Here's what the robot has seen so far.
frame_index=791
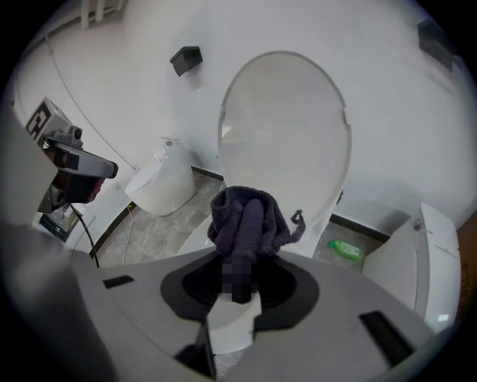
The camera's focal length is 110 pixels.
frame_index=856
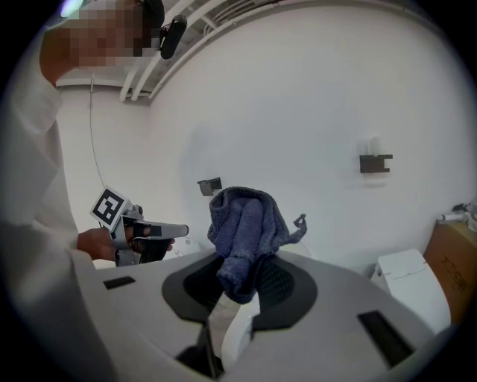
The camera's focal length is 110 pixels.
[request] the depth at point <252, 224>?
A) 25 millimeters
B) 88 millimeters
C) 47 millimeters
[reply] B)
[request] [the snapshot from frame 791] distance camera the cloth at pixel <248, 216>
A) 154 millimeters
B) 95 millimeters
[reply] B)
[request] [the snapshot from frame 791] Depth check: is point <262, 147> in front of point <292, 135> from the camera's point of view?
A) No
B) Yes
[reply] A)
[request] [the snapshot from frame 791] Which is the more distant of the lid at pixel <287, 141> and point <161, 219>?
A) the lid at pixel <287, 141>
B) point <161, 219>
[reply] B)
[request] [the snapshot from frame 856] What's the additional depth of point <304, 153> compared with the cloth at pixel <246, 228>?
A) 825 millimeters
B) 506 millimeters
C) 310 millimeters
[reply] B)
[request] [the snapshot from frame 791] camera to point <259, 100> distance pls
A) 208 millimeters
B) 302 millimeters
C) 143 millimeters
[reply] A)
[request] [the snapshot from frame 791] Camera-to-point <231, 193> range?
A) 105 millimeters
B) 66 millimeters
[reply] A)
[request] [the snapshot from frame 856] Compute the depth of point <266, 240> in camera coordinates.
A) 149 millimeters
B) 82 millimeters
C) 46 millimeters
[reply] B)
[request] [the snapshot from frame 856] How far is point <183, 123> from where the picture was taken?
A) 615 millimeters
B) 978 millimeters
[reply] B)
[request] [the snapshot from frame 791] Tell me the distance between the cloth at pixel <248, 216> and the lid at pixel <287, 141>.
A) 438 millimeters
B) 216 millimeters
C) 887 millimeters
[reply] B)
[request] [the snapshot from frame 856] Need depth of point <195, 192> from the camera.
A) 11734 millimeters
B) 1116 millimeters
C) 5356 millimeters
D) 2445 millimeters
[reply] B)
